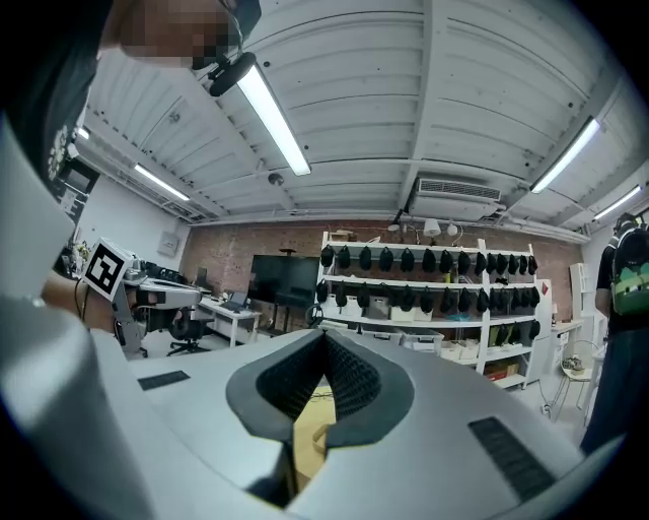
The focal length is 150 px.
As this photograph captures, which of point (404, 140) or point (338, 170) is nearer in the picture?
point (404, 140)

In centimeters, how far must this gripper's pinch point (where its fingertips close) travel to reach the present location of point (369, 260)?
163.3

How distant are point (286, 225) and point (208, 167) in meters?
1.823

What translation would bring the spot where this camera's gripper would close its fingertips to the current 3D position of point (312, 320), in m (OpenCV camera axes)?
(-0.094, 0.486, 1.105)

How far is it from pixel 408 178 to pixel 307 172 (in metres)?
1.258

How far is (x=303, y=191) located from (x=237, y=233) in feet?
6.462

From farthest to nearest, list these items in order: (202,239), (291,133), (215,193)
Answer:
(202,239) > (215,193) > (291,133)

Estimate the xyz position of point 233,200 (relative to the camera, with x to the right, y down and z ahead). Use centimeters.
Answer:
(-211.4, -126.3, 315.5)

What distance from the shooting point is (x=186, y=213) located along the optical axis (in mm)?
3910

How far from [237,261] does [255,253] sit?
1.663 feet

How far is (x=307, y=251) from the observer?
271.6 cm

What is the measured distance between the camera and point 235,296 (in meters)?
2.493

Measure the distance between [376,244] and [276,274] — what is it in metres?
1.491

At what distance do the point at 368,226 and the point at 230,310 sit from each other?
2665mm

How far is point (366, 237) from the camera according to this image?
8.213ft

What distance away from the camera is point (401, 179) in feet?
6.486

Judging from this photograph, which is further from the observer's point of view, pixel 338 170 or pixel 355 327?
pixel 338 170

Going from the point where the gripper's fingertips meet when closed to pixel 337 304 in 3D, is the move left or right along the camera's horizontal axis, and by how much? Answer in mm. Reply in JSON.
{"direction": "right", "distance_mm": 142}

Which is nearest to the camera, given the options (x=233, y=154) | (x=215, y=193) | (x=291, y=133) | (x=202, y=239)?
(x=291, y=133)

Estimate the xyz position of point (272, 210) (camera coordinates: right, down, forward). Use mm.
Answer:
(-1179, -992, 3269)

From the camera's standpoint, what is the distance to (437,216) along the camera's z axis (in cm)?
212.3

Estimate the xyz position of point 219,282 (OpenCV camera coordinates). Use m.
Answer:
(-2.443, 0.642, 3.133)

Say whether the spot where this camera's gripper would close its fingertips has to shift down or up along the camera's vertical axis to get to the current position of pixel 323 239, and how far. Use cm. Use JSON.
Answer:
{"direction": "up", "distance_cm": 25.7}

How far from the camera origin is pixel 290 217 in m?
2.902

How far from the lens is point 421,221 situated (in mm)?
2256

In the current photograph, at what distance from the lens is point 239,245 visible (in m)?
3.260

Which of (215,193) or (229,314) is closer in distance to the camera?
(229,314)
